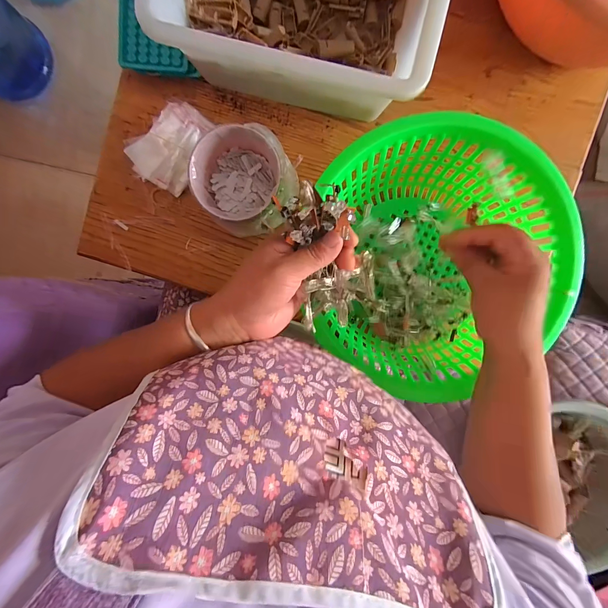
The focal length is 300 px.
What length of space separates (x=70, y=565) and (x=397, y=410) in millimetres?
219

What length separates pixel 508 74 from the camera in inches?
17.00

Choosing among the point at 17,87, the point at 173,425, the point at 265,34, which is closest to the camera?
the point at 173,425

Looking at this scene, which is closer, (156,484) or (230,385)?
(156,484)

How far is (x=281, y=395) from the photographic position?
215mm

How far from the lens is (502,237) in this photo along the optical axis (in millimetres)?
261

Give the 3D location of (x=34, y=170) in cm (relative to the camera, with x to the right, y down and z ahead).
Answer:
(-87.2, -43.2, 95.6)

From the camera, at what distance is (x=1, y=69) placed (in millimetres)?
850

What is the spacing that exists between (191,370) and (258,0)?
1.617 feet

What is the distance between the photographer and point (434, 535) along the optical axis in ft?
0.608

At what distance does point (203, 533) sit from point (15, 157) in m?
1.265

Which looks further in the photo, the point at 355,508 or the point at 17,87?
the point at 17,87

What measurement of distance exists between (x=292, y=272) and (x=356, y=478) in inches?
5.98

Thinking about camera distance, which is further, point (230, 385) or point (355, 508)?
point (230, 385)

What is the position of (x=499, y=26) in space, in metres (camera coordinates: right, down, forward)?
(0.272, -0.387, 0.412)

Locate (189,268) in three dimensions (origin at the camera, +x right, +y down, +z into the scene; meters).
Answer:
(-0.178, -0.055, 0.460)

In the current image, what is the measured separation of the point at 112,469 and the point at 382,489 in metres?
0.160

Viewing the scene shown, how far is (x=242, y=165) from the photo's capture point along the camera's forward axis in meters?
0.423

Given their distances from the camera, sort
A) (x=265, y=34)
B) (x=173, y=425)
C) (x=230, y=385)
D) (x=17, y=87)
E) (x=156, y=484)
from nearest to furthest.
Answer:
(x=156, y=484) < (x=173, y=425) < (x=230, y=385) < (x=265, y=34) < (x=17, y=87)

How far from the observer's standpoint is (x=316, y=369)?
0.837 ft

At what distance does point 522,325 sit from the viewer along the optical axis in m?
0.260

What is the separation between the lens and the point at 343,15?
0.412 metres

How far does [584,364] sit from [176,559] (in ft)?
2.441
